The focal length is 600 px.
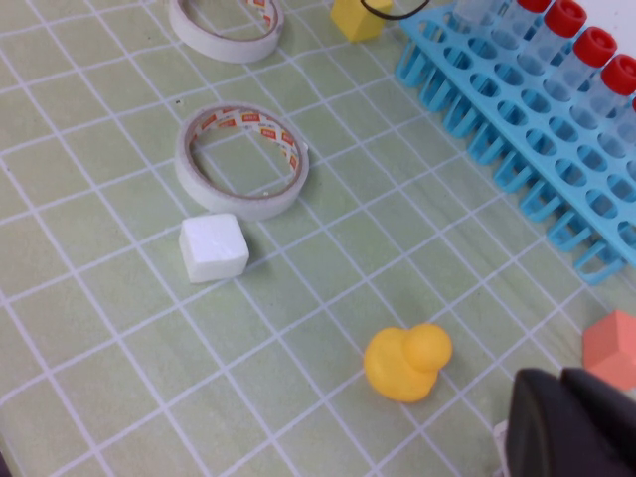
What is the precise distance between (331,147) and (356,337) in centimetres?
16.2

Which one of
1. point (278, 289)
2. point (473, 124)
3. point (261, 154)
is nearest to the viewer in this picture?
point (278, 289)

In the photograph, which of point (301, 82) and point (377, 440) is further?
point (301, 82)

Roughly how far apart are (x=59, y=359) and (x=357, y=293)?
190 mm

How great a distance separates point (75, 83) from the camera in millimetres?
433

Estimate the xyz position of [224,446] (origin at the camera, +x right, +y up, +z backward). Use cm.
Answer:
(-4.7, -11.1, -33.2)

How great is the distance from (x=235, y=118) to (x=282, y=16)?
127 mm

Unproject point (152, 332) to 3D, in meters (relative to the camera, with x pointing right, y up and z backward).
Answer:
(-0.093, -0.051, -0.354)

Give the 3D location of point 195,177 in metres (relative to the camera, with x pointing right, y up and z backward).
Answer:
(-0.076, 0.045, -0.398)

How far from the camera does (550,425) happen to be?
0.090 m

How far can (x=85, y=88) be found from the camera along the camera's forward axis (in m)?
0.434

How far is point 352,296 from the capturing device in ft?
1.343

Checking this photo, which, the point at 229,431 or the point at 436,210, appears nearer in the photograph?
the point at 229,431

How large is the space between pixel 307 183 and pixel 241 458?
0.205 metres

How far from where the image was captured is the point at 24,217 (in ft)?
1.213

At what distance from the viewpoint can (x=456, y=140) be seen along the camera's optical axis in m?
0.528

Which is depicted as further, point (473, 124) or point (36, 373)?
point (473, 124)

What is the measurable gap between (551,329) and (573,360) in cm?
2.6

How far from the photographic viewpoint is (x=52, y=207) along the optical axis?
0.378 meters

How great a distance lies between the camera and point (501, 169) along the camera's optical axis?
0.507 m

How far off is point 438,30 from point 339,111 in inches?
4.56

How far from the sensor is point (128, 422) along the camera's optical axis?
324mm

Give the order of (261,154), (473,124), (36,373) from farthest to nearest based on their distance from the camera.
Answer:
(473,124) > (261,154) > (36,373)
